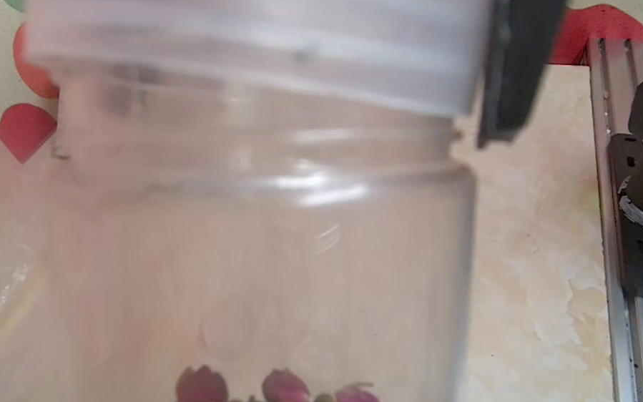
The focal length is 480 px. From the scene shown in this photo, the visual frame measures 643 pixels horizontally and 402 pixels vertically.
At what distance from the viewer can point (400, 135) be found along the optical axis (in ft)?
0.169

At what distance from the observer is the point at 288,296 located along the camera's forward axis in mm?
50

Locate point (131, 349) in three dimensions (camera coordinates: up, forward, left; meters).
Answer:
(-0.017, 0.054, 0.023)

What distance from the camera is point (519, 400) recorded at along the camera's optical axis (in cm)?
38.0

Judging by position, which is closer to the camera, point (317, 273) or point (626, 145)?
point (317, 273)

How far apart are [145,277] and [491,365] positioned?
39.8cm

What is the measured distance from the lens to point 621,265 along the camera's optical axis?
454 millimetres

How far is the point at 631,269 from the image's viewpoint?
1.460ft

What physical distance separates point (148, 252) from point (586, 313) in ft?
1.486

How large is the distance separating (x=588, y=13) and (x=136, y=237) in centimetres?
77.8

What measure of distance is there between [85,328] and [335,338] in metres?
0.031

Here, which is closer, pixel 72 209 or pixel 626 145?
pixel 72 209

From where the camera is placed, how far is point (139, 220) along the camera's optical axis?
4.9cm

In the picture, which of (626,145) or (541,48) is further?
(626,145)

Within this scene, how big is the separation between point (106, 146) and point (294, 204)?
0.020m

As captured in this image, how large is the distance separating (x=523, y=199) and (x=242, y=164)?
52.0cm

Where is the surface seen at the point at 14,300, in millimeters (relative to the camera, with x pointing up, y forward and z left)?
(-43, 205, 142)

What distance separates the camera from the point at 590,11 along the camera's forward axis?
69.2cm

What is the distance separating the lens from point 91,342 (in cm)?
5.7

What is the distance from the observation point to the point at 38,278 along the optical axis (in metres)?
0.222

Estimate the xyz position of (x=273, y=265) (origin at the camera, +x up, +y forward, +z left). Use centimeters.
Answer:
(-0.6, 4.9, 0.5)
